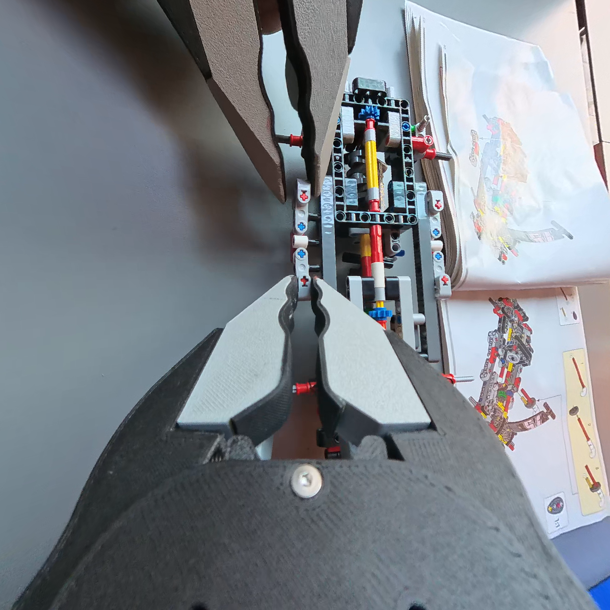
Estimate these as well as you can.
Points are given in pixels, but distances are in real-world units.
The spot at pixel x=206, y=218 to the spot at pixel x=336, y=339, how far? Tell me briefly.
Just about 141 millimeters.
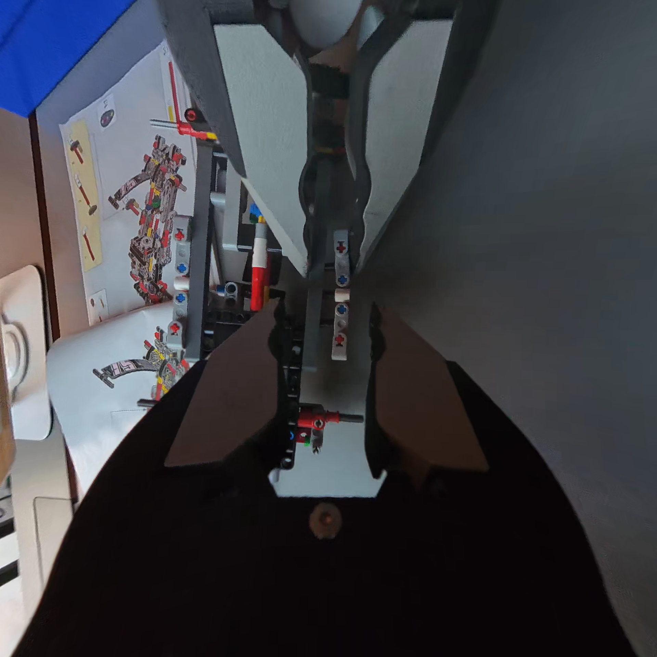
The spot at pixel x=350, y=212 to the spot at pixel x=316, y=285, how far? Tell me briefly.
Just about 67 millimeters.
